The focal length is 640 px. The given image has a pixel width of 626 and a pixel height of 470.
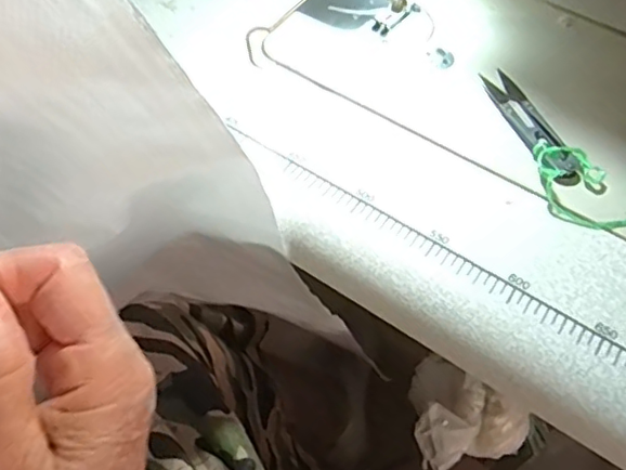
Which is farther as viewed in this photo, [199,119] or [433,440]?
[433,440]

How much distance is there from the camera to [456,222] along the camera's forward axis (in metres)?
0.367

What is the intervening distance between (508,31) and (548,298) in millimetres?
215

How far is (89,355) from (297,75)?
297 millimetres

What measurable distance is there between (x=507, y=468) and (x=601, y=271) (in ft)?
2.043

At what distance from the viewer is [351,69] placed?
439 mm

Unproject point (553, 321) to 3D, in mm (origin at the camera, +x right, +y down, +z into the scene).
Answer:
(126, 45, 334)

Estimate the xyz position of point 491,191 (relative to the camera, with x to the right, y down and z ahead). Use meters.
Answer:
(0.107, -0.026, 0.383)

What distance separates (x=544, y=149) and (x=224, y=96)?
205 millimetres

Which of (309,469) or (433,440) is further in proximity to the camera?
(309,469)

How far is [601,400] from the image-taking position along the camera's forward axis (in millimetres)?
319

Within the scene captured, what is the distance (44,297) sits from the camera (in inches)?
7.16

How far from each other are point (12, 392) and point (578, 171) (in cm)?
33.0

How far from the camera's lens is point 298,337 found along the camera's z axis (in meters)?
0.875

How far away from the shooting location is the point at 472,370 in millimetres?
349

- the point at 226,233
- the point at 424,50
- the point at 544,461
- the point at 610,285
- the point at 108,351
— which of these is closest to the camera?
the point at 108,351

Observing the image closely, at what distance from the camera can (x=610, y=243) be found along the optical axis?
362 mm

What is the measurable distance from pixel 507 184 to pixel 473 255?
5.9 centimetres

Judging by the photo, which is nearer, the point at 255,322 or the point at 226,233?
the point at 226,233

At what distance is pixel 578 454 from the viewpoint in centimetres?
84.7

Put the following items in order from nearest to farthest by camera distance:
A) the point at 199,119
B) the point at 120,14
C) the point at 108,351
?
the point at 108,351, the point at 120,14, the point at 199,119

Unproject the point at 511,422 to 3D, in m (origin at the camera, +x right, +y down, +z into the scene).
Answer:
(0.151, 0.142, 0.482)

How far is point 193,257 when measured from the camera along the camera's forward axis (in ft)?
1.520
